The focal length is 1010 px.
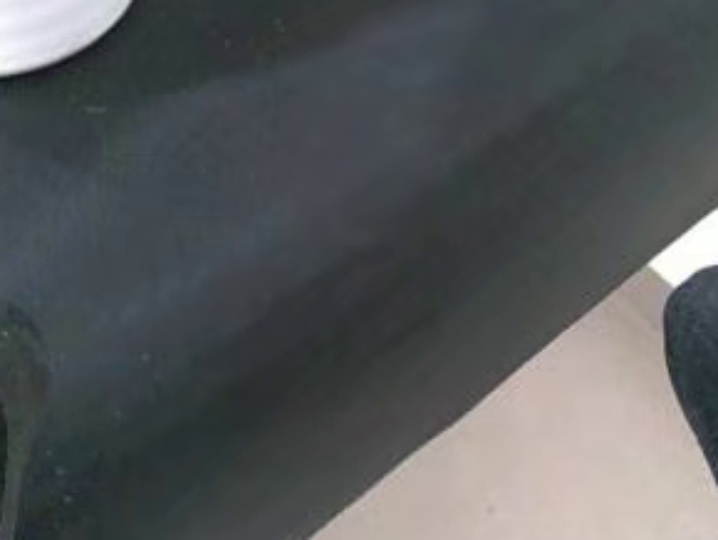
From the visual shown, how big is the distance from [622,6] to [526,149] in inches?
1.74

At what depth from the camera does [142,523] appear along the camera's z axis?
0.178m

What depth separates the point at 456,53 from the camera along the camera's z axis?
22.1 centimetres

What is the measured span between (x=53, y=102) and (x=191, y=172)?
3.3cm

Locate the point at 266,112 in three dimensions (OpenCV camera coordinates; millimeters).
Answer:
(-19, -32, 205)

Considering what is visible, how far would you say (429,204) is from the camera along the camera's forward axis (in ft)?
0.691

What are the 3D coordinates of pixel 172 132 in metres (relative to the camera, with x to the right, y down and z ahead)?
(-0.037, -0.028, 0.199)

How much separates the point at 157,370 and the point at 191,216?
0.030m

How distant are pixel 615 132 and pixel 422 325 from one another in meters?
0.066

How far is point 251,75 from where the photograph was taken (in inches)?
8.20

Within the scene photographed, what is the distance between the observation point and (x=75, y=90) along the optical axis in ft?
0.660

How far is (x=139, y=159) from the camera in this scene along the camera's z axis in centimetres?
19.5

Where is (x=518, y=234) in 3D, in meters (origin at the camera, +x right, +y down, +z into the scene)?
(0.035, -0.008, 0.229)

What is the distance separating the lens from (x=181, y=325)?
0.604ft

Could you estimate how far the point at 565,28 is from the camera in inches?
8.97

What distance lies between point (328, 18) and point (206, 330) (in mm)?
75

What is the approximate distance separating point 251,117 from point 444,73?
4.5 centimetres

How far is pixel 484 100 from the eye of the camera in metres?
0.221
